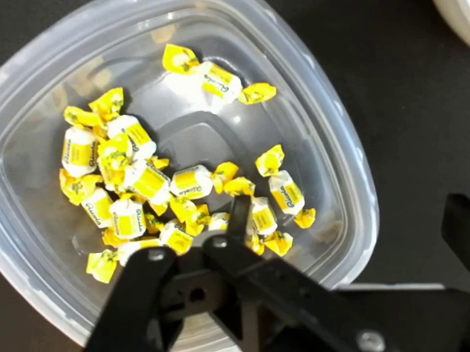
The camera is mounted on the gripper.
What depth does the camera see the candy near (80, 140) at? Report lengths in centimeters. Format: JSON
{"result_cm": 20.4}
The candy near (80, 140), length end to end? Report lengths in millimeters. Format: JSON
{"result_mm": 28}
